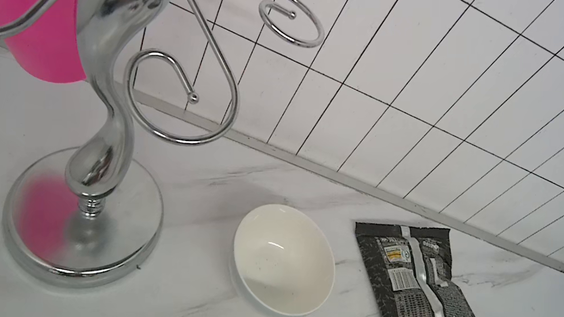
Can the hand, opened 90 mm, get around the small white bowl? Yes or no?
no
